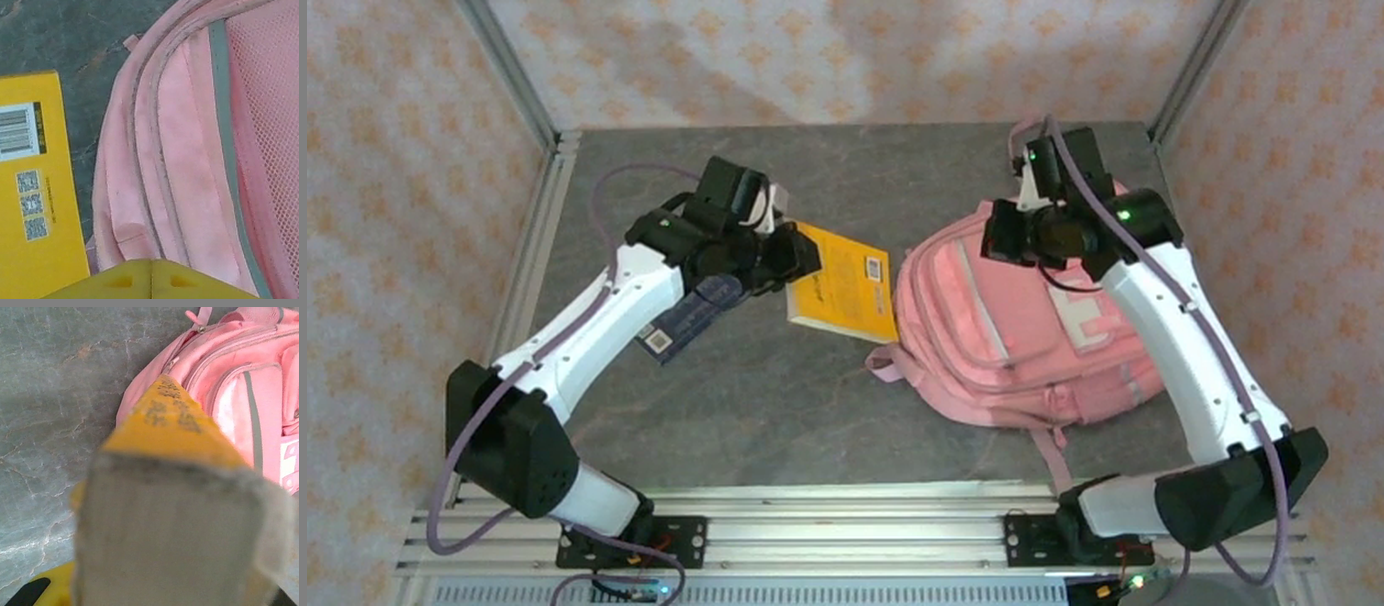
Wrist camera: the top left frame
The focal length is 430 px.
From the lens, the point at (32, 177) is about 28 cm away.
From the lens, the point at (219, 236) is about 24 cm away.
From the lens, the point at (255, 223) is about 23 cm away.
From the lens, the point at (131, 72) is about 29 cm away.
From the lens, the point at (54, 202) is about 29 cm away.
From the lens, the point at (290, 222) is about 23 cm away.
